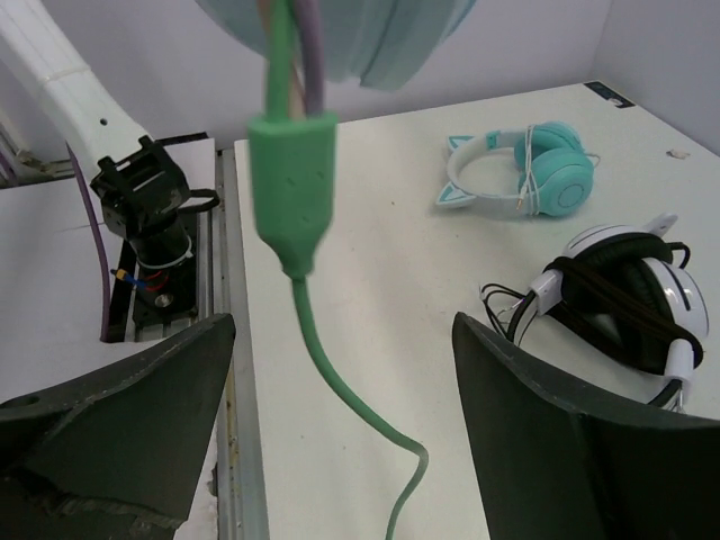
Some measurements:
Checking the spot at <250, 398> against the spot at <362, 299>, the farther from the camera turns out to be the spot at <362, 299>.
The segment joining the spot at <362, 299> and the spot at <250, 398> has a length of 0.158 m.
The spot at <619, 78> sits 0.793 m from the camera.
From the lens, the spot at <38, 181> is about 0.712 m away.
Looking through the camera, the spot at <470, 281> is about 0.499 m away.
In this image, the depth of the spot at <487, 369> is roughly 0.110 m.
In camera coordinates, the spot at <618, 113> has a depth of 0.747 m.
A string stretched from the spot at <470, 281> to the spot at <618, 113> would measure 0.494 m.
